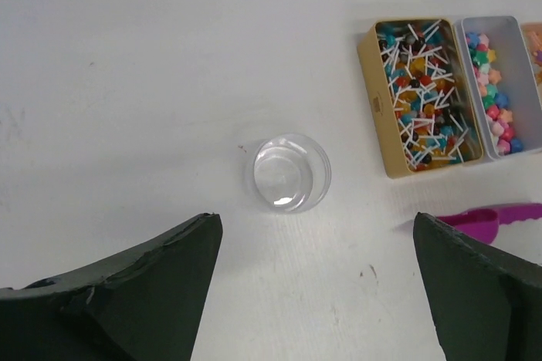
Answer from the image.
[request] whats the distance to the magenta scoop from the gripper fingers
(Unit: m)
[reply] ~0.334 m
